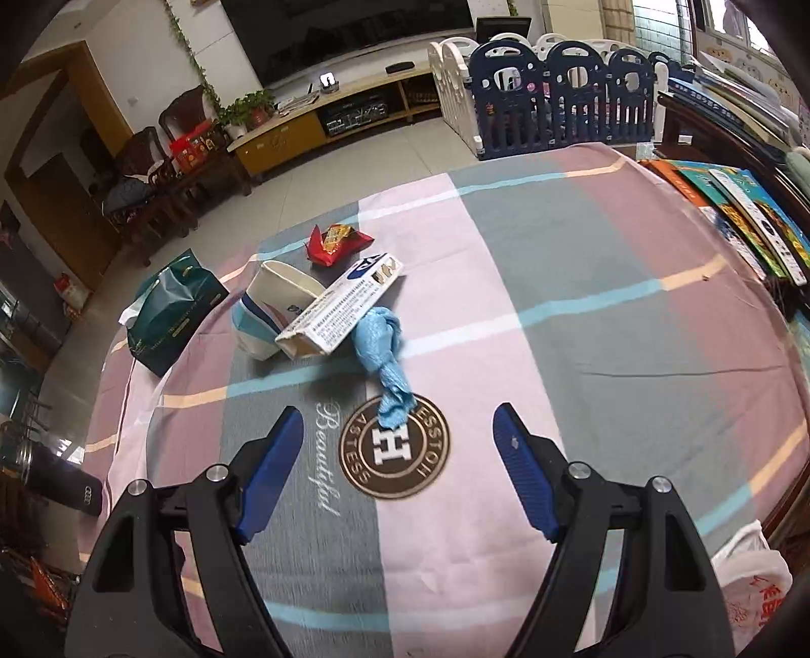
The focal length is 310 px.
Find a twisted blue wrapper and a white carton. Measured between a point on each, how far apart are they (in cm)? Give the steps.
Twisted blue wrapper: pixel (384, 354), depth ≈ 22.3 cm
White carton: pixel (339, 309), depth ≈ 22.6 cm
Difference across the image ≈ 4.7 cm
Depth difference = 22.6 - 22.3 = 0.3 cm
Total distance = sqrt(difference across the image^2 + depth difference^2) = sqrt(4.7^2 + 0.3^2) = 4.7 cm
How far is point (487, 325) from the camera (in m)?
0.25
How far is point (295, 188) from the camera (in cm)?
173.1
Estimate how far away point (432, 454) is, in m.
0.20
